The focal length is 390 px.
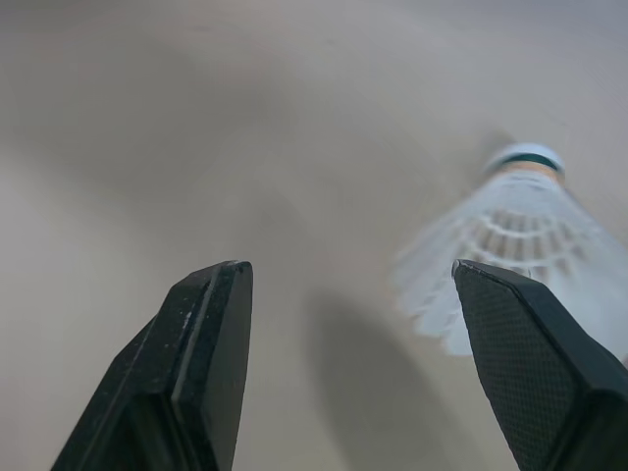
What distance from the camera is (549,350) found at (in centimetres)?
6.3

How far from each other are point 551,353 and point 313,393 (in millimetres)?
56

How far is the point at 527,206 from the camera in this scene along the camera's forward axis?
0.447 ft

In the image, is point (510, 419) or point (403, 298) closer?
point (510, 419)

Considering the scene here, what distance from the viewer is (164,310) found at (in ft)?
0.223

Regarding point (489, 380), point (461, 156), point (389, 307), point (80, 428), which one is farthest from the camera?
point (461, 156)

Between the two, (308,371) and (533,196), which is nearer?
(308,371)

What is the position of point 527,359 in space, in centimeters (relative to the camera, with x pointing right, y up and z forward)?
(3.8, -2.2, 6.8)

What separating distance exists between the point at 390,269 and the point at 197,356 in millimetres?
74

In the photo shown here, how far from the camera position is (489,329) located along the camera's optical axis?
3.24 inches

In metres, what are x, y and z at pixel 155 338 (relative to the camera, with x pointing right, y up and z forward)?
(-0.027, -0.017, 0.063)

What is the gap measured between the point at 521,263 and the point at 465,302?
0.043m

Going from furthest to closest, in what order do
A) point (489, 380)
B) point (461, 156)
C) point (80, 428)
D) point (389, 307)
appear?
point (461, 156), point (389, 307), point (489, 380), point (80, 428)

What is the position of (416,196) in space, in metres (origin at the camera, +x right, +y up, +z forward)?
(0.035, 0.014, 0.134)

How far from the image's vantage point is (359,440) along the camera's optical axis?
9.1 cm

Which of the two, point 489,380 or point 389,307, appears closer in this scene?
point 489,380

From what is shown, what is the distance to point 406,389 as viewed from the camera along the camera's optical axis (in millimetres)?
99

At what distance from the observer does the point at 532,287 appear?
2.94 inches

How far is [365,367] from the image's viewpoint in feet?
0.336

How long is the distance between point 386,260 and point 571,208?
74 millimetres

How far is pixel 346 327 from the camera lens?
0.108m

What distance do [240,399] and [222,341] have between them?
0.019 m
